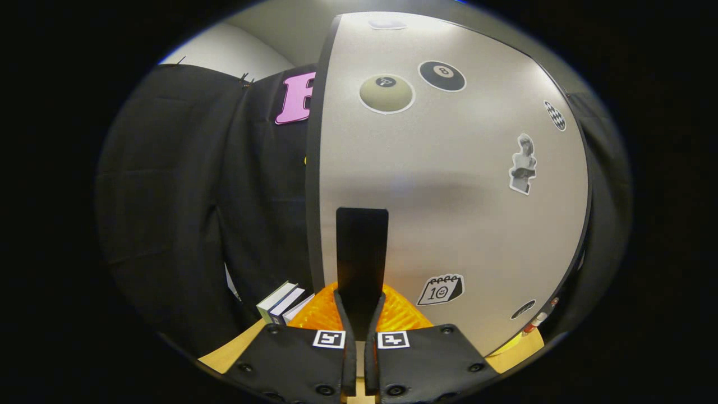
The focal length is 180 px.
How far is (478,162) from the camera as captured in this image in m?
0.113

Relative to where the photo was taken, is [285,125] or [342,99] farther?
[285,125]

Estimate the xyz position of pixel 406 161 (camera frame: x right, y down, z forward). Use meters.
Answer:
(0.029, -0.037, 0.119)

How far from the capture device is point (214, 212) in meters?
0.684

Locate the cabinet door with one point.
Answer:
[449,185]

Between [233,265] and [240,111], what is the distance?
3.034 ft

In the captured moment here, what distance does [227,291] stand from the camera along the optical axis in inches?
26.07

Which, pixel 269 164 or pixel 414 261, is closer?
pixel 414 261

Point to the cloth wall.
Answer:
(185,185)

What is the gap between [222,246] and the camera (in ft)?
2.294

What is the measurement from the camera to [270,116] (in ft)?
2.209

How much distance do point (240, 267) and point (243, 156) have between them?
1.990ft

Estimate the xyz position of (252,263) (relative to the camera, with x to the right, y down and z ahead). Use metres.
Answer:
(-0.521, 0.289, 0.712)

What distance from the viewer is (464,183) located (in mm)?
117

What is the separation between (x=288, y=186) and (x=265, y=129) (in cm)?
35.3

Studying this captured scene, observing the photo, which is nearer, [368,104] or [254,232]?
[368,104]

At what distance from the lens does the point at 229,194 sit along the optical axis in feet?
2.301

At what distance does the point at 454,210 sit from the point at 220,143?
3.436ft

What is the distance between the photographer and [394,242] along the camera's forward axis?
0.426ft
